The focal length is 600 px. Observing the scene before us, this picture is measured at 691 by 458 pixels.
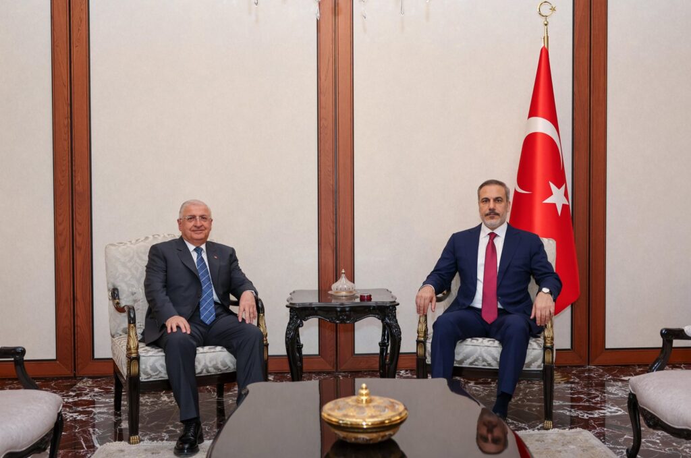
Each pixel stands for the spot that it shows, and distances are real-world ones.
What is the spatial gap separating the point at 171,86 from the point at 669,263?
13.3 ft

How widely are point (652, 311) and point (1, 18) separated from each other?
5.35m

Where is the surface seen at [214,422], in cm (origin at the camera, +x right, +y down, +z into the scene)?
(-73, 109, 340)

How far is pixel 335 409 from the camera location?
188cm

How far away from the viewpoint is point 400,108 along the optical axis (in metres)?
4.59

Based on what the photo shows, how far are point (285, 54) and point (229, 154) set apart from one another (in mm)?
859

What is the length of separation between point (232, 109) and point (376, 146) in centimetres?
112

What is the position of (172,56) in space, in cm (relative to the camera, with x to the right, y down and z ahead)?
(-128, -127, 448)

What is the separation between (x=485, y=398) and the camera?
384 centimetres

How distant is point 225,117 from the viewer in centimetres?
452

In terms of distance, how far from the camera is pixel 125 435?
3.18 meters

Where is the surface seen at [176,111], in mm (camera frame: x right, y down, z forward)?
(-1254, -871, 4488)

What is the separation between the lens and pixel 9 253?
439 cm

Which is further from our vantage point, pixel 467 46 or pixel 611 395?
pixel 467 46

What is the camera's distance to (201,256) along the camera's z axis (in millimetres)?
3514

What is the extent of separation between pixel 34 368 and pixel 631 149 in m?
4.79

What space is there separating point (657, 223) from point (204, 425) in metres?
3.66

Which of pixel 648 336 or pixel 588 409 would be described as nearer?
pixel 588 409

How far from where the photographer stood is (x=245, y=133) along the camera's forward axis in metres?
4.54

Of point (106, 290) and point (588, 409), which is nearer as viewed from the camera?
point (588, 409)

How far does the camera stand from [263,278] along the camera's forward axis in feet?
15.0
